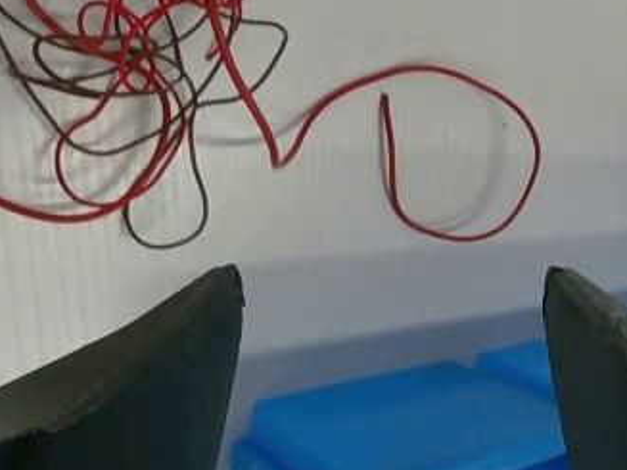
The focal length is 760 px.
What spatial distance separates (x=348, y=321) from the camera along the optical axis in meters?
0.38

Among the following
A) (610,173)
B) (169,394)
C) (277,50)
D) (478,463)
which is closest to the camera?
(169,394)

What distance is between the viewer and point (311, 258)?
1.183 feet

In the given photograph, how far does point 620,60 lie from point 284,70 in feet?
0.82

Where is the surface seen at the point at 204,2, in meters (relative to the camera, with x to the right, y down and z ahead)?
(-0.042, -0.091, 0.296)

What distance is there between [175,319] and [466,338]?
13.37 inches

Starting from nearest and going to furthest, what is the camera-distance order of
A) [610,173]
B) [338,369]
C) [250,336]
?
1. [250,336]
2. [338,369]
3. [610,173]

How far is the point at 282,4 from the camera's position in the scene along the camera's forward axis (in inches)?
12.74

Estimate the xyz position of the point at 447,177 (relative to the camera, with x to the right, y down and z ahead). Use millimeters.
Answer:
(72, -31, 399)

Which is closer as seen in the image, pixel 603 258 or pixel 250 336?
pixel 250 336

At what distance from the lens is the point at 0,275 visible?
28.6 cm

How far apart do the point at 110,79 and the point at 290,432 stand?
16.1 centimetres

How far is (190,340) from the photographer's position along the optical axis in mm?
116

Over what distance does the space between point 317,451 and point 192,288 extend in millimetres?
194

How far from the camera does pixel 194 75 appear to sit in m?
0.31

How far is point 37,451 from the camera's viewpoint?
0.07 metres

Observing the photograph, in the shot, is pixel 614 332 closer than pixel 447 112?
Yes

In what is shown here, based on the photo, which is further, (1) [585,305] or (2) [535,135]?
(2) [535,135]

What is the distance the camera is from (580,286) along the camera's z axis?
125 millimetres

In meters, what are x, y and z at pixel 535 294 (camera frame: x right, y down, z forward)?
(0.139, 0.037, 0.461)

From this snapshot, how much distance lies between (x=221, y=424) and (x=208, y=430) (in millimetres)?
10

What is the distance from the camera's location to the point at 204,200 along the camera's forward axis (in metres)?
0.32

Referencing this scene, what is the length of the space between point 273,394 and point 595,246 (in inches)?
9.84
